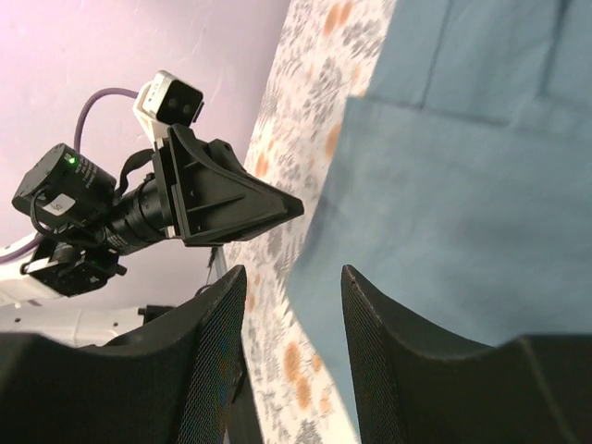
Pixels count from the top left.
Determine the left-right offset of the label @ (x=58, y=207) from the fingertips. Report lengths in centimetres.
Left: 19.7 centimetres.
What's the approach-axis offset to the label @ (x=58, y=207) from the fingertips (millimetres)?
About 122 millimetres.
